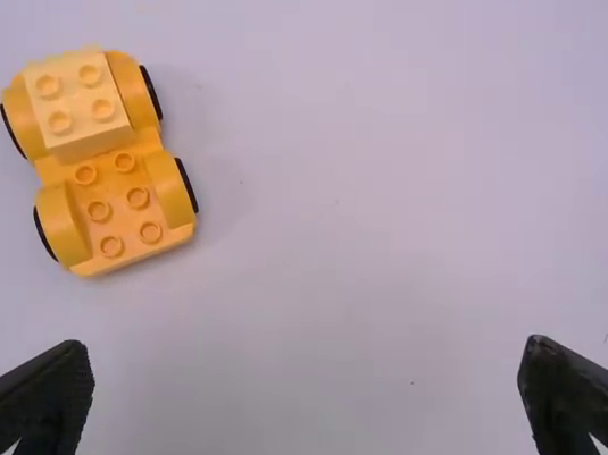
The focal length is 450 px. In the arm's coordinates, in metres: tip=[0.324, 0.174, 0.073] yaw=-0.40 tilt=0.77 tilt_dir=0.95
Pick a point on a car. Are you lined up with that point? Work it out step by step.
Car: pixel (116, 205)
Going straight down, the gripper lands at: (255, 350)
Gap right in the picture: about -0.059 m
Gap up in the picture: about 0.058 m
Picture right, in the arm's axes = (cos(yaw), sin(yaw)) = (cos(-0.40), sin(-0.40)) = (0.921, -0.389)
Picture up, in the arm's axes = (-sin(yaw), cos(yaw)) = (0.389, 0.921)
Move = gap right * picture right + gap up * picture up = -0.059 * (0.921, -0.389) + 0.058 * (0.389, 0.921) = (-0.032, 0.076) m
Target = tip + move = (0.324, 0.174) + (-0.032, 0.076) = (0.292, 0.250) m
Distance to move = sqrt((-0.032)^2 + 0.076^2) = 0.082 m
Lined up (within 0.02 m)? 0.082 >= 0.02, so no
